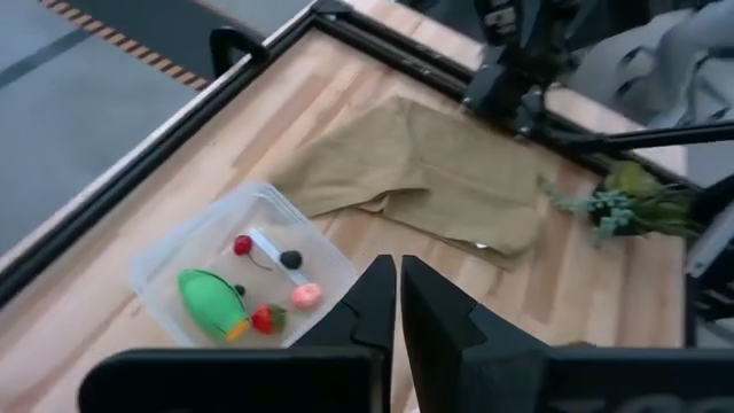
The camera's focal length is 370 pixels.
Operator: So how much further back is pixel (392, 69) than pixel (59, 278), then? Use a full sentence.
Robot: The additional distance from the camera to pixel (392, 69), beyond pixel (59, 278), is 10.8 in.
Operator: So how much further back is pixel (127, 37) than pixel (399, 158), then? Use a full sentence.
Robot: The additional distance from the camera to pixel (127, 37), beyond pixel (399, 158), is 46.2 in.
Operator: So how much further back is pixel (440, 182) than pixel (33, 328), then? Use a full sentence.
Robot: The additional distance from the camera to pixel (440, 182), beyond pixel (33, 328), is 7.4 in.
